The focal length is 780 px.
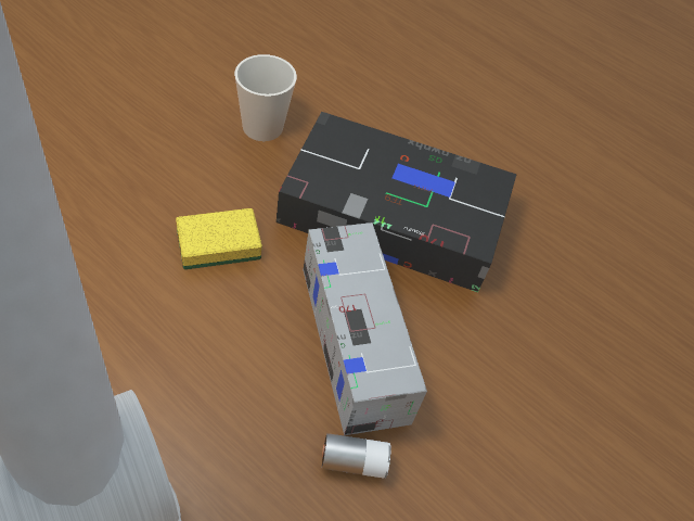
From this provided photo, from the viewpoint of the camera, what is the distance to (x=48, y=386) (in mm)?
449

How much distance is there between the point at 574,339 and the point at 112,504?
1.770ft

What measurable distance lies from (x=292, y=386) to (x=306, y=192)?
8.68 inches

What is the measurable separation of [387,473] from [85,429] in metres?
0.327

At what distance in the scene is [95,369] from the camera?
18.99 inches

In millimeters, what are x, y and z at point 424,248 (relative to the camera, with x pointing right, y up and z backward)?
(85, 14, -863)

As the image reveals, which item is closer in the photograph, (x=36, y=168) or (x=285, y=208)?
(x=36, y=168)

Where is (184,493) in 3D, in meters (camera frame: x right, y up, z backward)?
(-0.149, -0.215, -0.712)

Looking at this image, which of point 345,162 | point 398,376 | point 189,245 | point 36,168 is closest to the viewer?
point 36,168

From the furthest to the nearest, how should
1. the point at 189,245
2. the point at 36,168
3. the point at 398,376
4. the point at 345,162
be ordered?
the point at 345,162
the point at 189,245
the point at 398,376
the point at 36,168

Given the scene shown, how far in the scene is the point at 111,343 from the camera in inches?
31.21

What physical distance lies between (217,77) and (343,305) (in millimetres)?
442

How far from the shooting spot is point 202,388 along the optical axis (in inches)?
30.59

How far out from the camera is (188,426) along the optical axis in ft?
2.465

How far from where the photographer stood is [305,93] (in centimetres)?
105.3

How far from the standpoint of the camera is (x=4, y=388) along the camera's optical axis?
0.439 m

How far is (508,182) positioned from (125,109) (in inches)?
19.33

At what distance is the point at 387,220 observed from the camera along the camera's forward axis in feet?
2.832

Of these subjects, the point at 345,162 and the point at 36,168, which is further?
the point at 345,162

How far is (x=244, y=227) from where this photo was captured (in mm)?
871

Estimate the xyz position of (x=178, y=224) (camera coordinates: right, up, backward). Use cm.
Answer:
(-18.8, 4.1, -86.3)

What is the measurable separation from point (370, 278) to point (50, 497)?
383 mm
